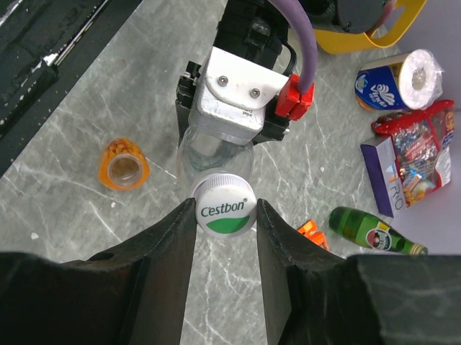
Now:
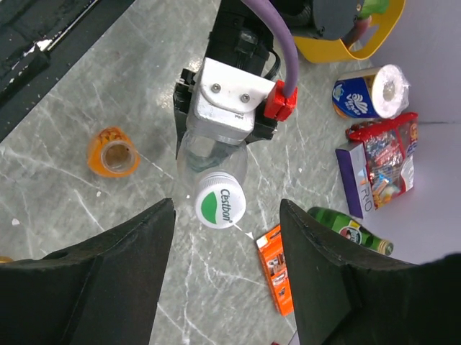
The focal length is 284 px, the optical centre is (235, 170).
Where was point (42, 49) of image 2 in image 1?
[48, 63]
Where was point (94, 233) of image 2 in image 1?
[112, 243]
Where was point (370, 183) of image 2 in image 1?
[401, 179]
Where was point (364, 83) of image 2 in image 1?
[390, 72]
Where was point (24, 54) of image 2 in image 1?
[32, 70]
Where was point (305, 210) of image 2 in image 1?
[329, 210]
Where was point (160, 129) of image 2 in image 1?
[171, 135]
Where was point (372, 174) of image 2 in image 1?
[402, 169]
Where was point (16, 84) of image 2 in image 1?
[26, 101]
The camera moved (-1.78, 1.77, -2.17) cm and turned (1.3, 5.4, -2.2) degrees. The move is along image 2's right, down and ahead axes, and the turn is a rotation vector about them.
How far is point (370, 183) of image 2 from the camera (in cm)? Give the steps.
In image 1: (401, 179)
Lens distortion: small
Corrected for the turn = (401, 179) rotated by (-1.3, -5.4, 2.2) degrees = (366, 190)
Parallax in y = 190 - 183 = 7 px, too small to triangulate
Depth ≈ 68.7 cm
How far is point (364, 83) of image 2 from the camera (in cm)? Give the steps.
In image 1: (390, 72)
Lens distortion: small
Corrected for the turn = (390, 72) rotated by (-1.3, -5.4, 2.2) degrees = (359, 89)
Parallax in y = 89 - 83 = 6 px, too small to triangulate
Depth ≈ 56.1 cm
